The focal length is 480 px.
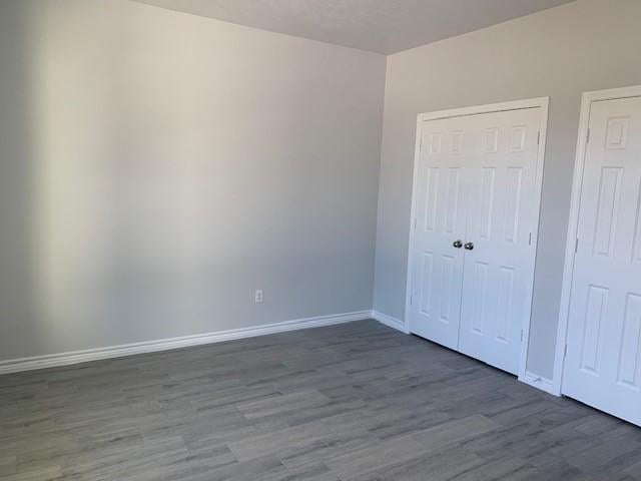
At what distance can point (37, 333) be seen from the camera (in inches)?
140

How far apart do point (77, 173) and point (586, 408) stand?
3948 millimetres

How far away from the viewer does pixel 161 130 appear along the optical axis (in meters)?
3.83

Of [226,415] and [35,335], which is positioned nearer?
[226,415]

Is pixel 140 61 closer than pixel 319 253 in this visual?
Yes

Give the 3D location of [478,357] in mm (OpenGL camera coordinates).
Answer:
(1319, -976, -4020)

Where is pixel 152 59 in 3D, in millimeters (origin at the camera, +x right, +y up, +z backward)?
(-1304, 1406, -3736)

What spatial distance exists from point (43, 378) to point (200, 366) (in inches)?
42.6

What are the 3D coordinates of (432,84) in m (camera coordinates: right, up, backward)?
(1.01, 1.41, -4.36)

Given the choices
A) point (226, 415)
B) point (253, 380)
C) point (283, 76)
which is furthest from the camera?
point (283, 76)

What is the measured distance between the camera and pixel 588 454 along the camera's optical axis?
106 inches

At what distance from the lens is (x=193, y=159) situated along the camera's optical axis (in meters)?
3.98

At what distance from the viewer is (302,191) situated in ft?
14.9

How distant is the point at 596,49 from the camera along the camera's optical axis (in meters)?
3.11

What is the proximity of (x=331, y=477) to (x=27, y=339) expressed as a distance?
2.52 meters

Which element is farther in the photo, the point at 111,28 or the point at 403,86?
the point at 403,86

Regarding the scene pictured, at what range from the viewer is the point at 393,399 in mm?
3281

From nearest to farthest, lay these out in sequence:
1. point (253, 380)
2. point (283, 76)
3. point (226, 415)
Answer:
point (226, 415)
point (253, 380)
point (283, 76)

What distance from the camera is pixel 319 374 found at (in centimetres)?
366

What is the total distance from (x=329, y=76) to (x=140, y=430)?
338cm

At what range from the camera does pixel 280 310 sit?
4.59 meters

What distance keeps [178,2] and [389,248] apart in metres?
2.89

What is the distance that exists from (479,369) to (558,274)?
40.1 inches
